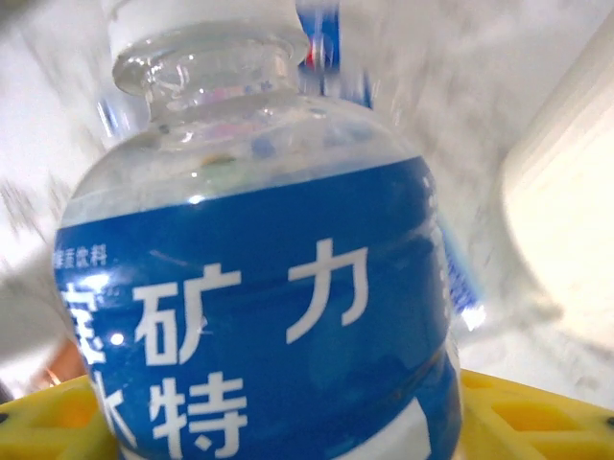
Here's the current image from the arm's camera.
Comparing the blue-labelled bottle seen at column 259, row 316 and the point at column 9, row 287, the more distant object is the point at column 9, row 287.
Comparing the point at column 61, row 420 and the point at column 140, row 114, the more distant object is the point at column 140, row 114.
Comparing the point at column 80, row 119 and the point at column 56, row 302, the more distant object is the point at column 80, row 119.
The camera is separated from the point at column 462, row 394 by 3 inches.
In the real scene, the point at column 80, row 119 and the blue-labelled bottle seen at column 259, row 316 are separated by 17 inches, point to point.
As the crow flies, the point at column 140, row 114 to the point at column 380, row 373 is 16 inches.
